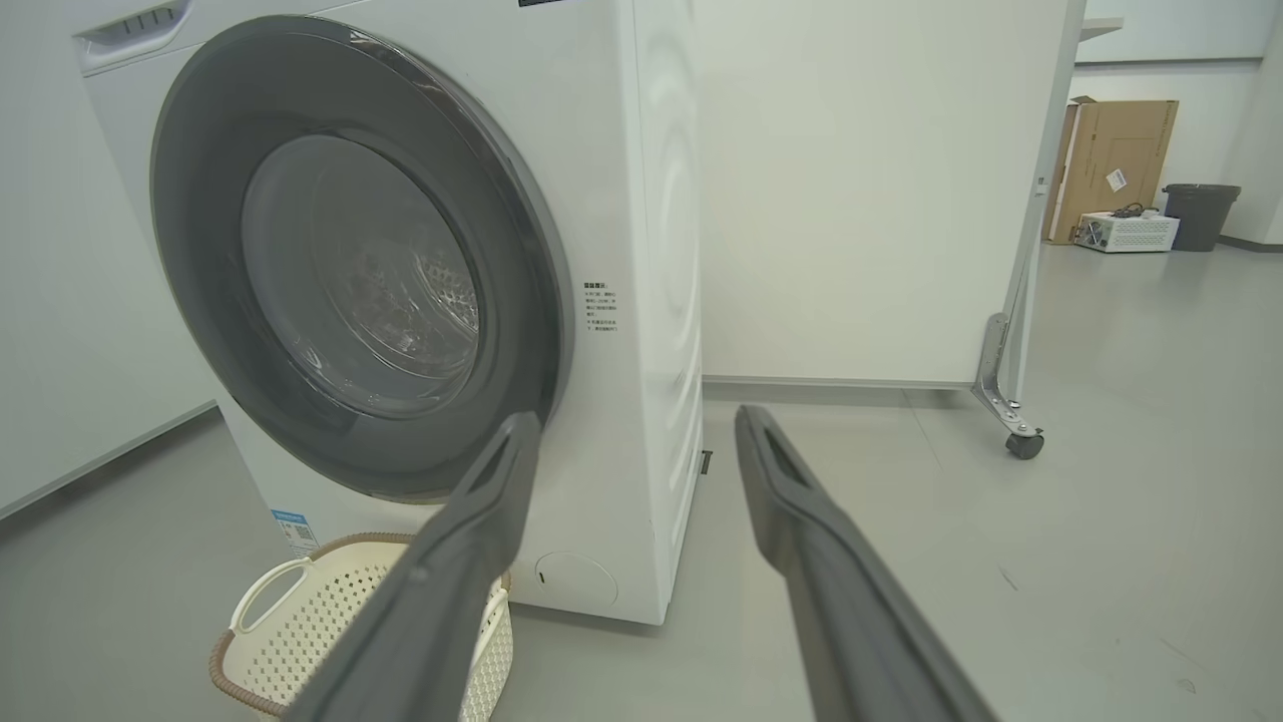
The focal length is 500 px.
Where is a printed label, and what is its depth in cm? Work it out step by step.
Position in the image: (598, 297)
Opposite edges: (600, 282), (600, 331)
Size in the image = 331 - 282 = 49 px
True size ≈ 4.6 cm
Distance = focal length × true size / size in the image = 500 × 4.6 / 49 = 46.9 cm
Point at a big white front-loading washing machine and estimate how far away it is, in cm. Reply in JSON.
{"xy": [407, 161], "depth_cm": 43.0}
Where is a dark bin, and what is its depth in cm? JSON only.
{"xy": [1191, 207], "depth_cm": 222.0}
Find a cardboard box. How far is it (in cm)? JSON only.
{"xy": [1116, 133], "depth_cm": 219.5}
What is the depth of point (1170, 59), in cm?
221.2
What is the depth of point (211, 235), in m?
0.52
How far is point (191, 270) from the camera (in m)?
0.53
